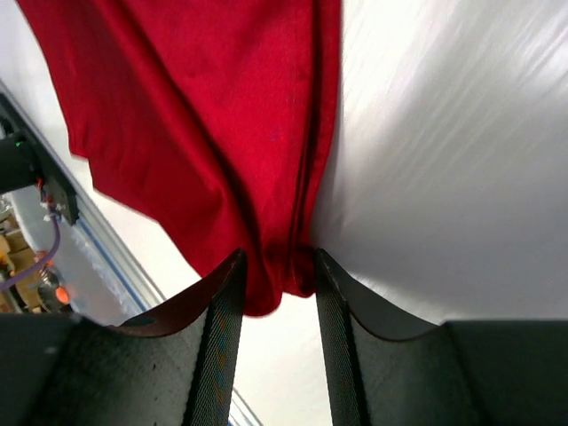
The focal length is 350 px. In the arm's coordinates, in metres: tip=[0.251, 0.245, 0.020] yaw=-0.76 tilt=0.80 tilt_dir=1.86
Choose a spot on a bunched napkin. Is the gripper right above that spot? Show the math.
Bunched napkin: pixel (195, 115)
Where the gripper would land: (289, 247)
Error right in the picture ≈ -0.062 m
Error up in the picture ≈ 0.048 m
Picture right, in the arm's axes = (cos(yaw), sin(yaw)) = (cos(-0.76), sin(-0.76)) = (0.725, -0.689)
Picture up, in the arm's axes = (-sin(yaw), cos(yaw)) = (0.689, 0.725)
Move = error right × picture right + error up × picture up = -0.062 × (0.725, -0.689) + 0.048 × (0.689, 0.725) = (-0.012, 0.078) m
Target = tip + move = (0.251, 0.245) + (-0.012, 0.078) = (0.239, 0.323) m
Distance to move = √((-0.012)² + 0.078²) = 0.079 m
Lined up (within 0.02 m)? 0.079 ≥ 0.02, so no
